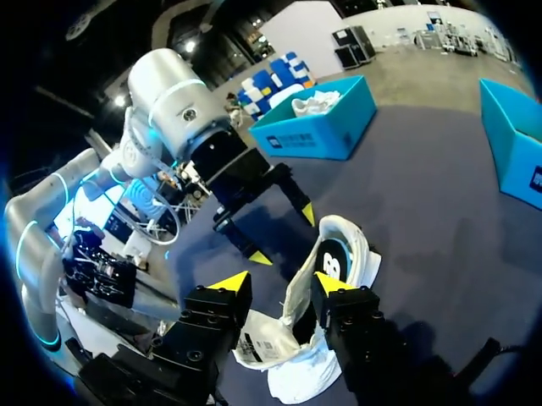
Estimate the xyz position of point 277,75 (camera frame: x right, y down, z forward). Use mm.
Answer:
(-117, -2834, 3048)

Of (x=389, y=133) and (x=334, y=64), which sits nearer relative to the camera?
(x=389, y=133)

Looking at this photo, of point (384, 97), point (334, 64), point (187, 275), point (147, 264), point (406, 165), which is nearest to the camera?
point (406, 165)

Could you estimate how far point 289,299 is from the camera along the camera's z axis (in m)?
0.20

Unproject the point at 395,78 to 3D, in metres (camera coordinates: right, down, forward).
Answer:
(2.305, -2.651, 2.344)

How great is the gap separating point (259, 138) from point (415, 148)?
51.6cm

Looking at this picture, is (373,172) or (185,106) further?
(373,172)

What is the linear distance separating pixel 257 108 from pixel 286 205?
433.2 centimetres

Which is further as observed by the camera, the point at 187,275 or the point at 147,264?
the point at 147,264

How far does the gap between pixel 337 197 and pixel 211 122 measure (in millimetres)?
299

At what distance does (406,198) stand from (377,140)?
0.711 ft

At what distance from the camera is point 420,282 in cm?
18.9

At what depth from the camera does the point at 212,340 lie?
0.06 metres

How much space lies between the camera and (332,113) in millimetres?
362

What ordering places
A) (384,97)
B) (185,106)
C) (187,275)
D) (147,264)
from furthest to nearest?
1. (147,264)
2. (384,97)
3. (187,275)
4. (185,106)

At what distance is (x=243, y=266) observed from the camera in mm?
409

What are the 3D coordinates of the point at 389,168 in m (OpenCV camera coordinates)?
(0.239, -0.089, 0.344)

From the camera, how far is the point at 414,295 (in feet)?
0.60

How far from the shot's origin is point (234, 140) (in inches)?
8.18

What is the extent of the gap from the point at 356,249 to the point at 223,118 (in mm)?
227

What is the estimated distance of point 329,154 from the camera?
0.46 meters

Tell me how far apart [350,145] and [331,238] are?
321 millimetres

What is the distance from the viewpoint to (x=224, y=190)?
0.674 ft
